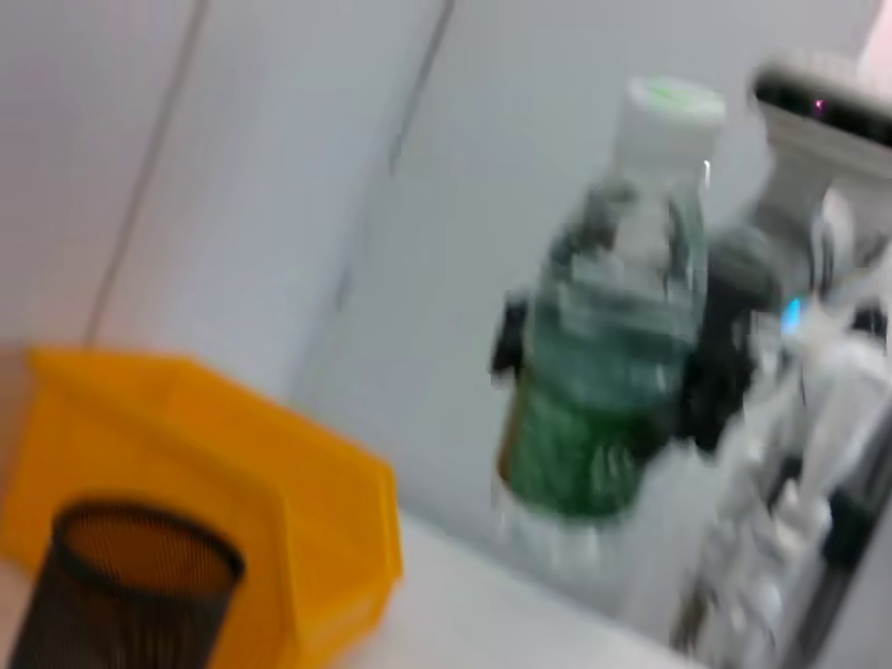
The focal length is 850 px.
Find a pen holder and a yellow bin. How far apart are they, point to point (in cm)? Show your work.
Pen holder: at (126, 586), depth ≈ 32.0 cm
Yellow bin: at (211, 460), depth ≈ 44.9 cm
Difference across the image ≈ 2.8 cm
Depth difference = 44.9 - 32.0 = 12.9 cm
Total distance = √(difference across the image² + depth difference²) = √(2.8² + 12.9²) = 13.2 cm
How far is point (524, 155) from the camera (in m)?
0.884
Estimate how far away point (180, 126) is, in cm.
55.2
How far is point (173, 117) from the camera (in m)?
0.542
